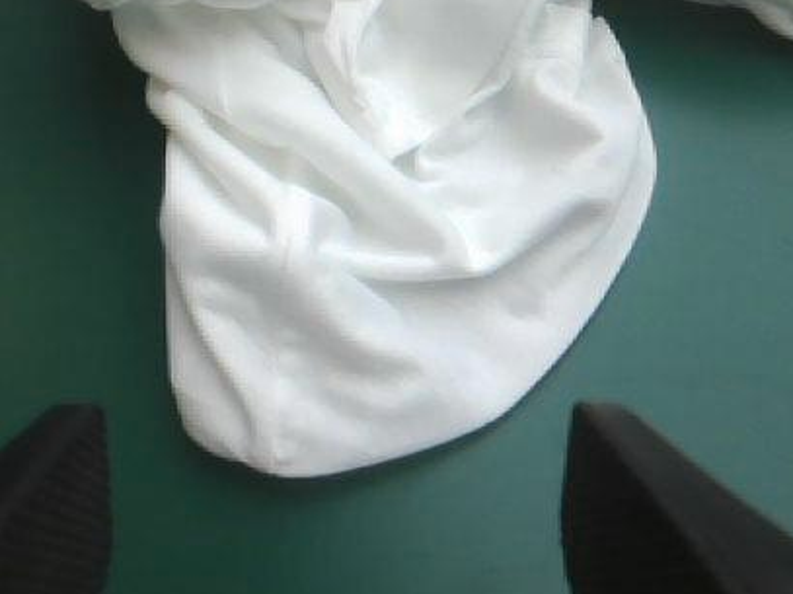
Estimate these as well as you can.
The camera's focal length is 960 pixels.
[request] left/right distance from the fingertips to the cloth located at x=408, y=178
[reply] 2.0 cm to the right or so.
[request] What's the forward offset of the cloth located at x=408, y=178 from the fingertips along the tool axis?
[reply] The cloth located at x=408, y=178: 14.2 cm.
